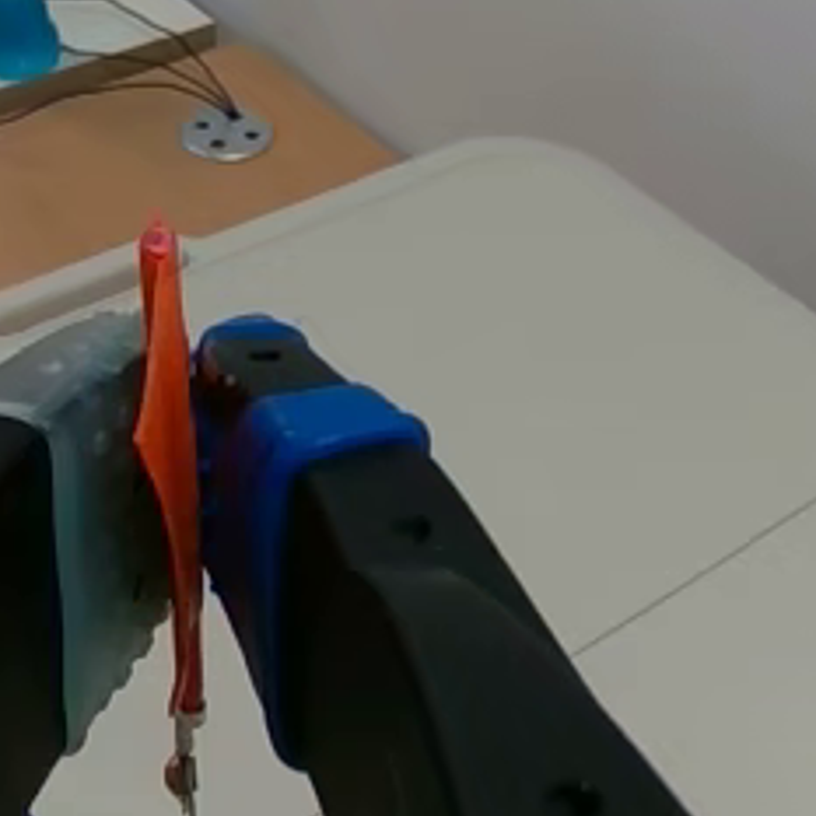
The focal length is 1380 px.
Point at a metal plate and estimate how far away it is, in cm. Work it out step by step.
Location: (225, 138)
Endpoints: (183, 136), (271, 136)
Span in pixels = 271 − 183 = 88 px
Physical span ≈ 6.9 cm
Depth = focal length × physical span ÷ span in pixels = 1380 × 6.9 ÷ 88 = 108.2 cm
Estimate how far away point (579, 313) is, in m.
0.624
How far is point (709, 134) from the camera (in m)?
0.811
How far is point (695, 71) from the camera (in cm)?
80.1
